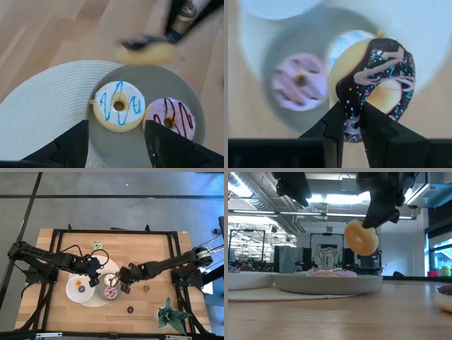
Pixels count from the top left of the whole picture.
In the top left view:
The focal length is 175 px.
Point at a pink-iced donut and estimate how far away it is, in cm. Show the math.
Pixel: (171, 118)
Opposite edges: (146, 110), (195, 122)
Apparent size = √((195 − 146)² + (122 − 110)²) = 50 px
Actual size ≈ 8.2 cm
Depth = focal length × actual size / apparent size = 175 × 8.2 / 50 = 28.7 cm
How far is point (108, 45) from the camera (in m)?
0.346
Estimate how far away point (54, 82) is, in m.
0.315
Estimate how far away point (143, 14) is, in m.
0.374
